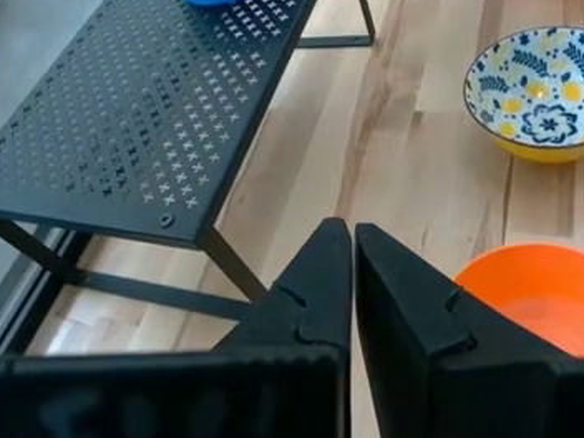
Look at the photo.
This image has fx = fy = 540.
In an upside-down mirrored copy of this picture, flipped only top to bottom, which half holds the part of the orange bowl near (561, 294): right or left?
A. left B. right
Answer: B
To centre the orange bowl near (561, 294) in the frame, would a left or right pan of the camera help?
A. right B. left
Answer: A
